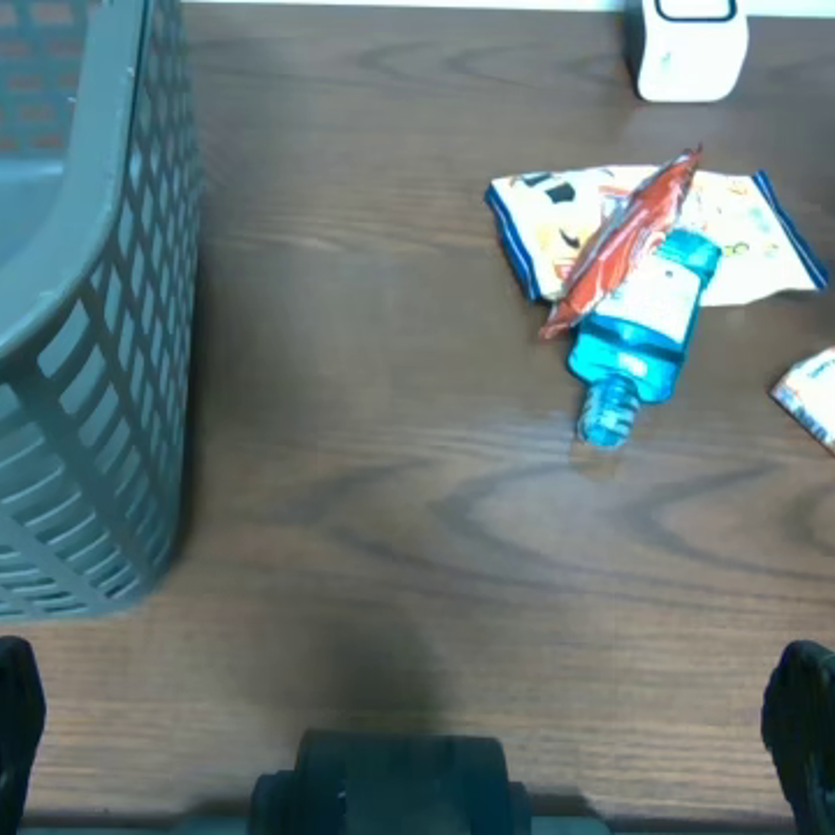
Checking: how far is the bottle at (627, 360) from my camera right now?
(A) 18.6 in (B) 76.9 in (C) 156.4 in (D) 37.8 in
(A)
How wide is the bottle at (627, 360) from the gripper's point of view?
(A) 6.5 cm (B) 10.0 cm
(A)
